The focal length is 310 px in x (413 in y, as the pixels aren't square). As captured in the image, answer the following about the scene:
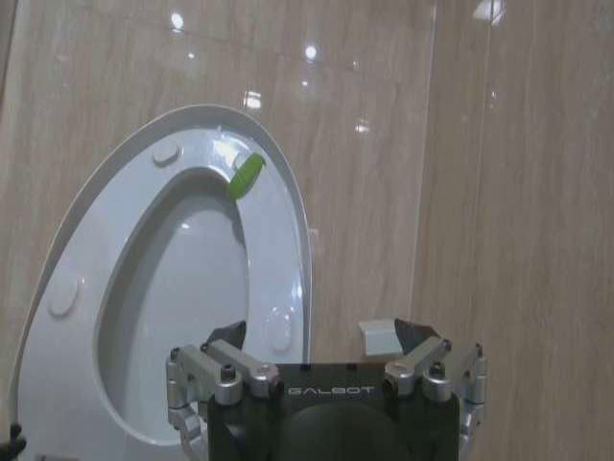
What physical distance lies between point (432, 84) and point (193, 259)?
0.71 m

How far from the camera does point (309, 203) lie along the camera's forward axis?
782mm

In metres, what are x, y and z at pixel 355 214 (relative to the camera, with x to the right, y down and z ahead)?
(0.116, -0.040, 0.788)

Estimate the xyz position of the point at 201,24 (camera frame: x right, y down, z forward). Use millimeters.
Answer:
(-279, -411, 805)

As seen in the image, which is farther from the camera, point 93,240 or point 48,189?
point 48,189

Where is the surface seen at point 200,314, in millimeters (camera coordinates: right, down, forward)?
(-176, 95, 503)

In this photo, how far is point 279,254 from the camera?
0.47 m

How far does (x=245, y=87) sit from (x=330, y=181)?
28.5 cm

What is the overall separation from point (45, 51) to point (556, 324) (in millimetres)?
1150

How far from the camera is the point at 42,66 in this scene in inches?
30.70

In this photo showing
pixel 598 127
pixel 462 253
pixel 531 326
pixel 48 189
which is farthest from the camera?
pixel 48 189

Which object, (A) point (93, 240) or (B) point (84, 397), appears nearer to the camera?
(B) point (84, 397)

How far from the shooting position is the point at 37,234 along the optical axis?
2.427 ft

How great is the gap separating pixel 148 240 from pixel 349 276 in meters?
0.45

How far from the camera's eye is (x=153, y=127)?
1.777 ft

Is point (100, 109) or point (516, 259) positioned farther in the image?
point (100, 109)

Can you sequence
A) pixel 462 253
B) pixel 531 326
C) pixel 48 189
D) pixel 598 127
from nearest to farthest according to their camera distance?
pixel 598 127 < pixel 531 326 < pixel 462 253 < pixel 48 189

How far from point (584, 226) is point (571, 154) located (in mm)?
83

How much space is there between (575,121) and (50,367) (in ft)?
2.43

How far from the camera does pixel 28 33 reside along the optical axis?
0.78 meters

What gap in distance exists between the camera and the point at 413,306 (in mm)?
771

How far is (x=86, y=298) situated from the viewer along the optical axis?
418mm

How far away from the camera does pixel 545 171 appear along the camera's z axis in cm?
46.8
